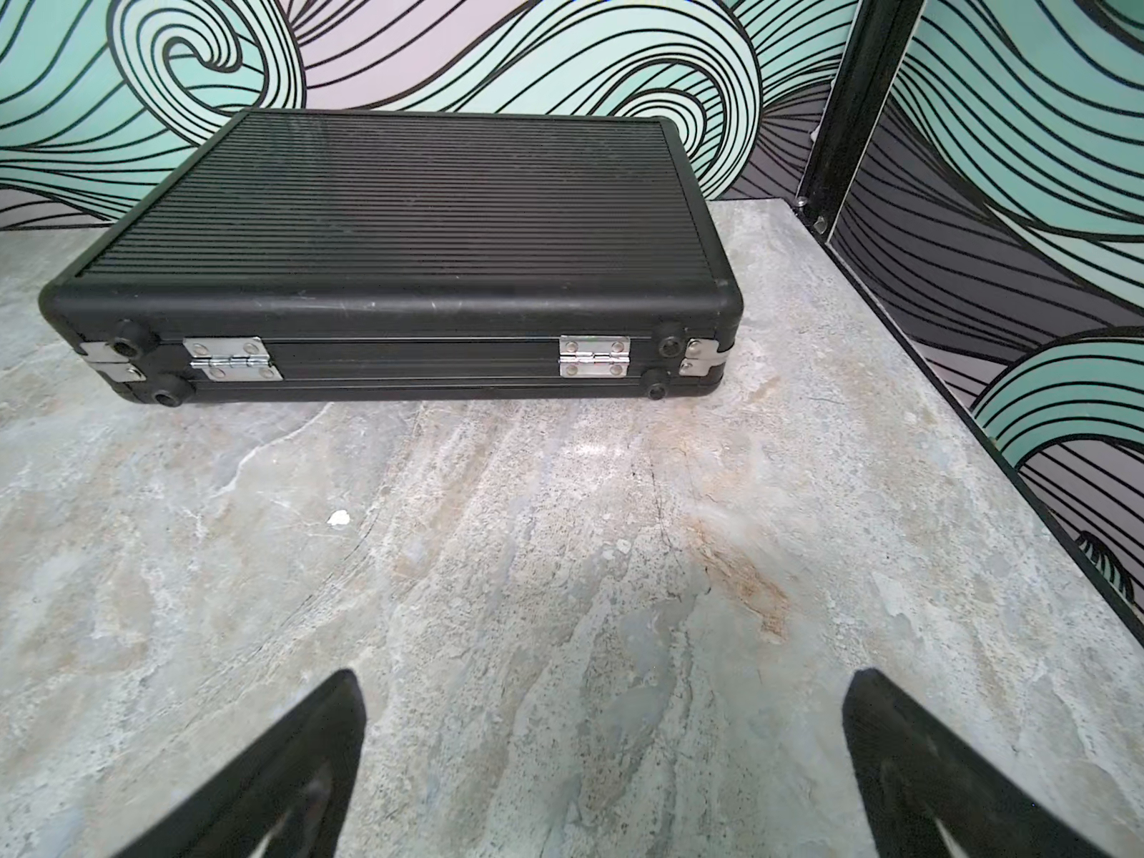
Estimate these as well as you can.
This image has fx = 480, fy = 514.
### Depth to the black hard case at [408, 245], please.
~23 cm

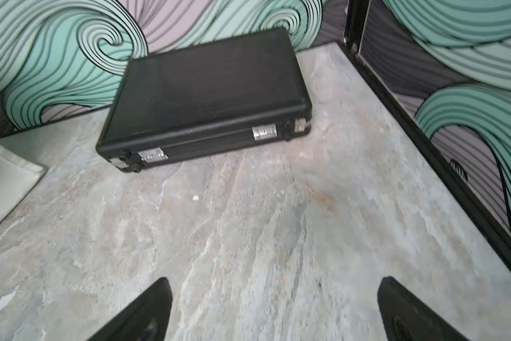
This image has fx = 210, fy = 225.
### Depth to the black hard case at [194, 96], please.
~31 cm

